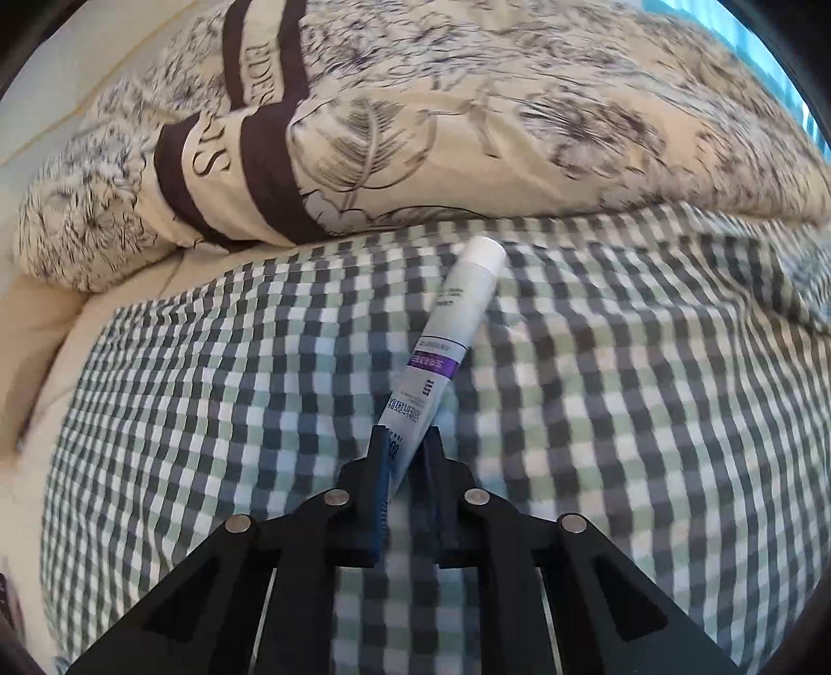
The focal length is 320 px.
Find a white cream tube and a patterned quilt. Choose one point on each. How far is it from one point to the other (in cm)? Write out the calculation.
White cream tube: pixel (468, 286), depth ~ 12.7 cm
Patterned quilt: pixel (642, 380), depth ~ 11.0 cm
Offset across the image ~ 8.6 cm
Depth offset = 12.7 - 11.0 = 1.7 cm
Straight-line distance = sqrt(offset across the image**2 + depth offset**2) = sqrt(8.6**2 + 1.7**2) = 8.8 cm
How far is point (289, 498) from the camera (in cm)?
11.7
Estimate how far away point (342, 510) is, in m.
0.074
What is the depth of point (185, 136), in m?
0.160
